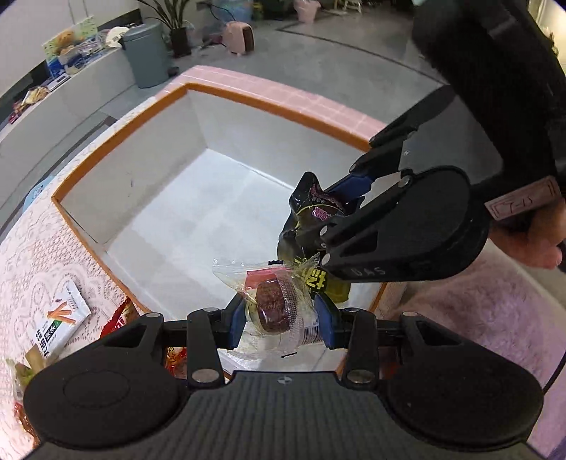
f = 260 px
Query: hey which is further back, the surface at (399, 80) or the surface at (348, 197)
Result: The surface at (399, 80)
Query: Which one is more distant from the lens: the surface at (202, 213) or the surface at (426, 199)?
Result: The surface at (202, 213)
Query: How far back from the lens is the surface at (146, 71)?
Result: Approx. 118.3 cm
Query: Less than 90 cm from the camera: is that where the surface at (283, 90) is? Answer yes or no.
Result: Yes
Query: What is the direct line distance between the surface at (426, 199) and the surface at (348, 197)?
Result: Approx. 10.1 cm
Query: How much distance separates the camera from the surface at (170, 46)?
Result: Approx. 142.7 cm
